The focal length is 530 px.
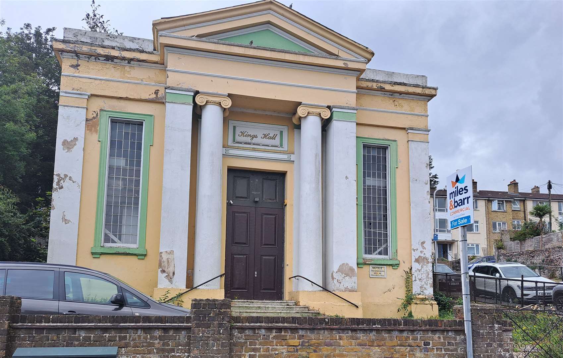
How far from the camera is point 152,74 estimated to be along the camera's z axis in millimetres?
13203

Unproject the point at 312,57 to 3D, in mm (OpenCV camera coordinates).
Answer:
(796, -3064, 13312)

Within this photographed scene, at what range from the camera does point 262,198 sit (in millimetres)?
13914

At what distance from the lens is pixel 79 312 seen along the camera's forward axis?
7801mm

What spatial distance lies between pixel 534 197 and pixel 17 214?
4991cm

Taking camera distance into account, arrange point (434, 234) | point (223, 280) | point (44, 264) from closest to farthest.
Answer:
point (44, 264)
point (223, 280)
point (434, 234)

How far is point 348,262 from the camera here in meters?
12.8

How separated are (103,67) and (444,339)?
32.6ft

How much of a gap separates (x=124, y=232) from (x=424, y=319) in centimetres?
766

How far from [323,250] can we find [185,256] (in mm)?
3653

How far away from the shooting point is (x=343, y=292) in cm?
1259

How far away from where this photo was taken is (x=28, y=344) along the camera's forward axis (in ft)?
20.8

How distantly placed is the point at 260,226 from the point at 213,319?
6908mm

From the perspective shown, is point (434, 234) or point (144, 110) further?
point (434, 234)

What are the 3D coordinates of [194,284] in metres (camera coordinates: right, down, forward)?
(-1.96, 2.38, 11.83)

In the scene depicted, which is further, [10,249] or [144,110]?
[10,249]

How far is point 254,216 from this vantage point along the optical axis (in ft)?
44.9

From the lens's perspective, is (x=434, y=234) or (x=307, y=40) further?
(x=434, y=234)

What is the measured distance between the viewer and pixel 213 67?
42.2 ft

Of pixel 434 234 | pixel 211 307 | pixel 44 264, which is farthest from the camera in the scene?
pixel 434 234

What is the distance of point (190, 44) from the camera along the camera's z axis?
1252 centimetres

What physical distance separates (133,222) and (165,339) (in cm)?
632

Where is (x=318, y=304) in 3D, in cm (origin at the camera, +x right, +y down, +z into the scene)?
(86, 292, 1226)
